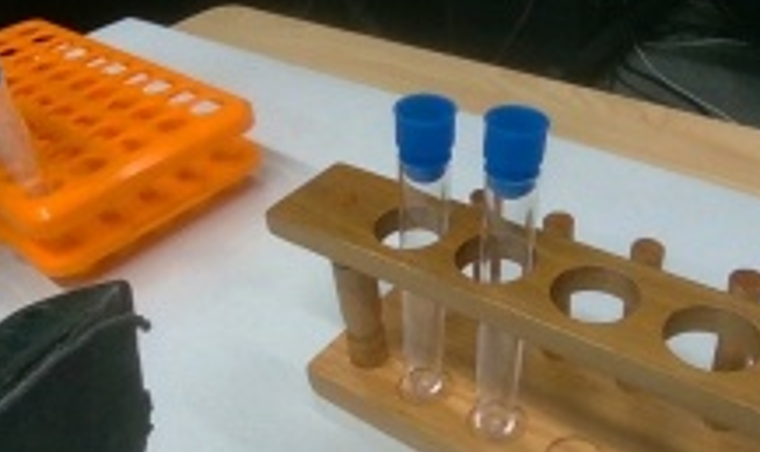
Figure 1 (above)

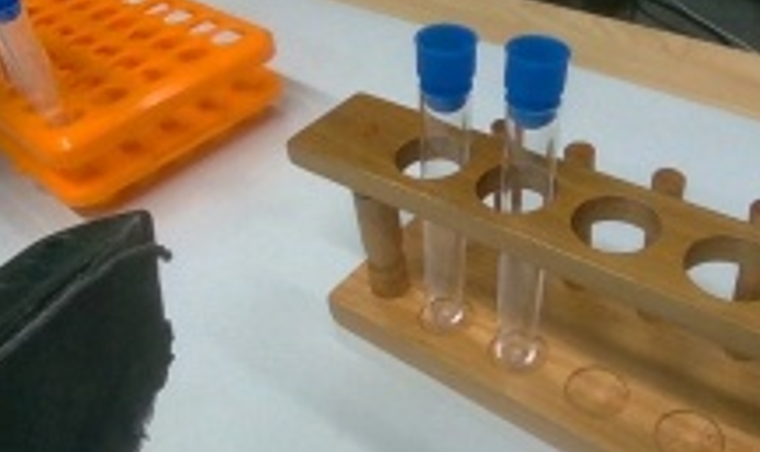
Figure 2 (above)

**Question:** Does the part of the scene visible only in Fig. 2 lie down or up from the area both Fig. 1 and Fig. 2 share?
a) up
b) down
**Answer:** b

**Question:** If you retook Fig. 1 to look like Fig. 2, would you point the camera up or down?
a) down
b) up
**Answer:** a

